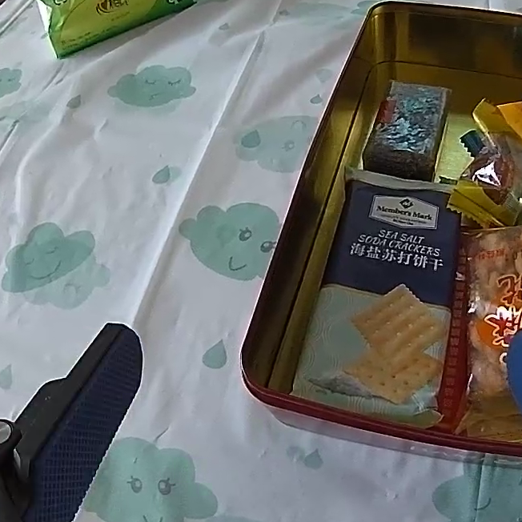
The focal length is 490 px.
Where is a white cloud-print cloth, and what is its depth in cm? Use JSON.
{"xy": [47, 210], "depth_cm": 27.7}
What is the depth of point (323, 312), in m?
0.185
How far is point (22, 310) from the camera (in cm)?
23.5
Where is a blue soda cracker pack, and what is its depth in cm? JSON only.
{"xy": [392, 283], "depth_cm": 19.3}
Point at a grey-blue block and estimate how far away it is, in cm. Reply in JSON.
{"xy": [403, 130], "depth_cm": 24.6}
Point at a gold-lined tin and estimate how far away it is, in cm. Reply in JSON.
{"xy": [504, 27], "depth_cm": 27.2}
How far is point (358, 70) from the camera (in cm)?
26.6
